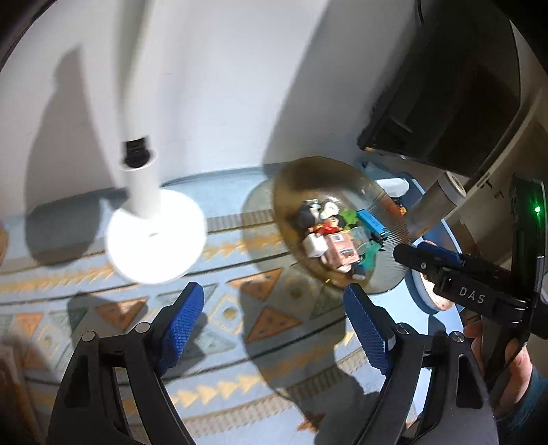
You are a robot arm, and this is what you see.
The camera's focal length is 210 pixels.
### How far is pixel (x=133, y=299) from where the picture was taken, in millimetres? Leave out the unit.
223

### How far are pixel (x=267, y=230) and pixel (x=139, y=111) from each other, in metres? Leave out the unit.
0.258

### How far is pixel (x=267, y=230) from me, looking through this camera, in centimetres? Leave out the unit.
34.7

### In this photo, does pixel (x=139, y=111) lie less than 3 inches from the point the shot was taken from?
no

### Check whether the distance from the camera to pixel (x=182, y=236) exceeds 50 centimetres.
no

